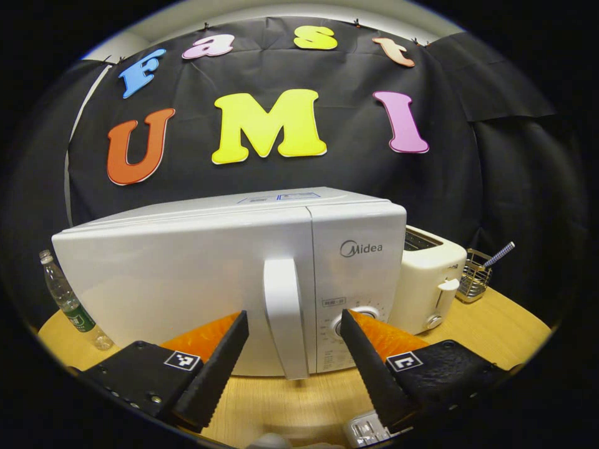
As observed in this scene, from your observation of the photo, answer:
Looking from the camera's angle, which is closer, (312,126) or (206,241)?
(206,241)

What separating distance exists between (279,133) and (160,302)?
22.16 inches

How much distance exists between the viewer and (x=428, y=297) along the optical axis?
19.0 centimetres

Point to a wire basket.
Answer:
(474, 277)

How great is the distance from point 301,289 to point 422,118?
796mm

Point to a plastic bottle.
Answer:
(68,299)

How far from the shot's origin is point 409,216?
0.597m

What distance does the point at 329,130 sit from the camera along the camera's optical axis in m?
0.545

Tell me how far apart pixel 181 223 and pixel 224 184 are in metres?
0.461

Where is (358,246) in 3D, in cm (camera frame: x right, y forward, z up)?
(3.6, 11.9, -1.5)

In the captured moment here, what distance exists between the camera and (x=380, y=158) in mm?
564

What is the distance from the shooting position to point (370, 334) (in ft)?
0.316

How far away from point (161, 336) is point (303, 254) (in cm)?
17.4

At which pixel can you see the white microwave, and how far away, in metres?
(172,281), 0.116 metres

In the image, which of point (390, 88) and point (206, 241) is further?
point (390, 88)

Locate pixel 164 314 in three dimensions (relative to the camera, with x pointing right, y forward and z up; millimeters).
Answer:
(-115, 124, -86)

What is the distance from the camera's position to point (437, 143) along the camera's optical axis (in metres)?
0.560

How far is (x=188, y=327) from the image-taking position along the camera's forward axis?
0.421ft

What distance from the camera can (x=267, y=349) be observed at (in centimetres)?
14.1

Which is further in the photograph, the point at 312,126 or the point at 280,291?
the point at 312,126

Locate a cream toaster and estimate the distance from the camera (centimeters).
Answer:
(428, 284), 18.7 centimeters
